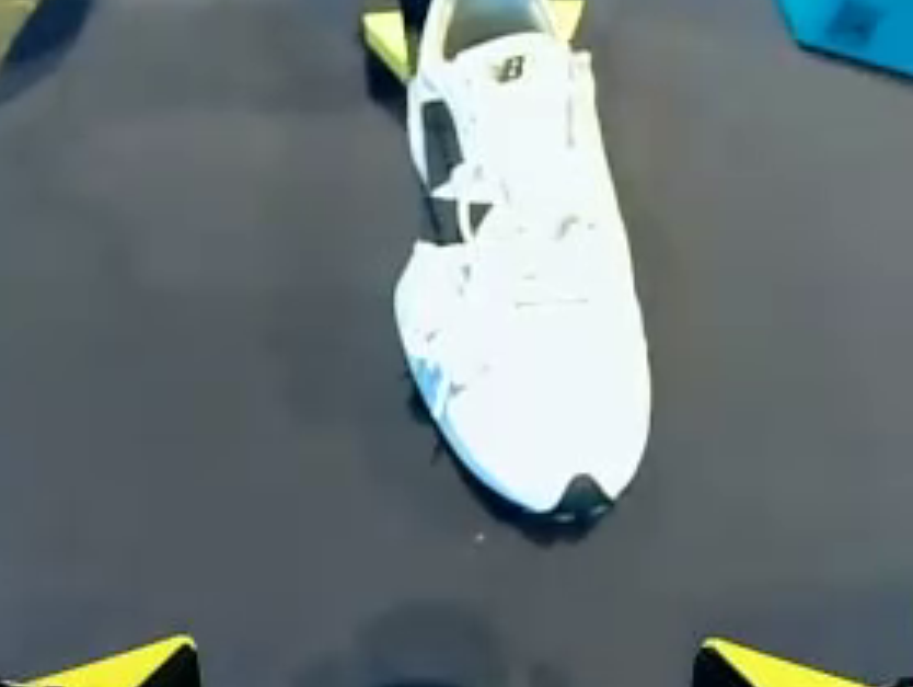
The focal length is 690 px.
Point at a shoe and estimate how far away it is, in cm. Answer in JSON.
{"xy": [517, 297], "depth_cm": 28.3}
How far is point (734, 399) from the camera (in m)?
0.341
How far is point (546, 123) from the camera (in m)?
0.294
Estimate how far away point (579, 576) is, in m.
0.309
